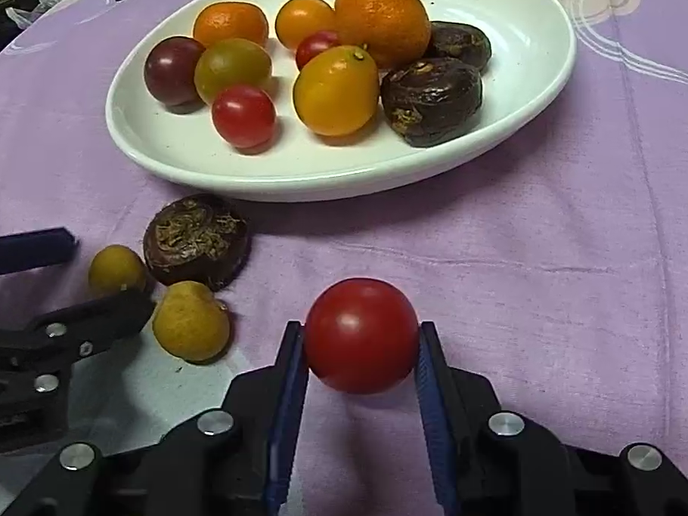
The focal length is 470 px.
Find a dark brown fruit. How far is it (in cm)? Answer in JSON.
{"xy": [432, 97], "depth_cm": 18.1}
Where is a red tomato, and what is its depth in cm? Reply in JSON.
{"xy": [361, 329], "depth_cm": 10.2}
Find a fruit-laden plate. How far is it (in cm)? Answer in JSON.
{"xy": [529, 29], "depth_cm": 23.3}
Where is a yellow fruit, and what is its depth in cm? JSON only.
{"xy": [189, 325], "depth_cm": 14.1}
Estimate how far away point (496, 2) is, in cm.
26.1
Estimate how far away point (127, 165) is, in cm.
23.1
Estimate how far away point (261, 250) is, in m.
0.18
